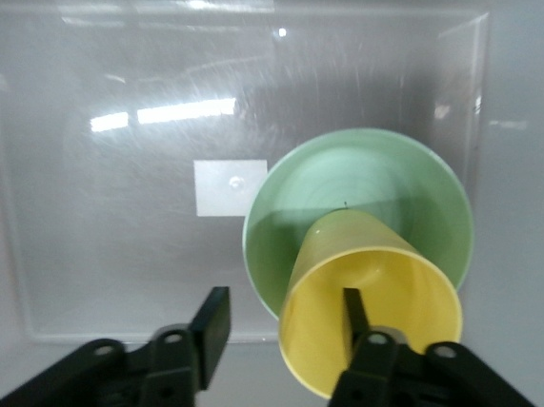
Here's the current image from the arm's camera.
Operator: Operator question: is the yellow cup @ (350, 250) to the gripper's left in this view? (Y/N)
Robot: N
